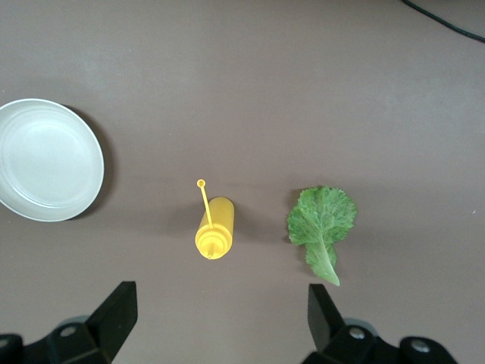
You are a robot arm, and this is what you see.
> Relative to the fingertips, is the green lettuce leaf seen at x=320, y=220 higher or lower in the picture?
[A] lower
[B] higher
B
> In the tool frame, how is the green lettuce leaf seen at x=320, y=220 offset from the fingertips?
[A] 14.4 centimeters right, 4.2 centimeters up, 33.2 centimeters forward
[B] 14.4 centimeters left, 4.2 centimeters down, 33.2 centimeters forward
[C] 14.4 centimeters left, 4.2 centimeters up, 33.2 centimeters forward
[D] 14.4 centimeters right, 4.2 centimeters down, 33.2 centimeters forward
D
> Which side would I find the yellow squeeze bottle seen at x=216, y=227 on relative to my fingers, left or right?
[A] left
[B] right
A
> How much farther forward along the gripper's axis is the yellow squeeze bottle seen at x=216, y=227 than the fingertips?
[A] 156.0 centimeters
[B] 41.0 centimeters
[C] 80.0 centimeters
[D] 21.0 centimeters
D
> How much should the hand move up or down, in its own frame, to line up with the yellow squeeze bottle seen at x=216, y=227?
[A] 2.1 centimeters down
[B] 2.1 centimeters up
A
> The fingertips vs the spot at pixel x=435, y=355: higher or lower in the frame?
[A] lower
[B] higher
B
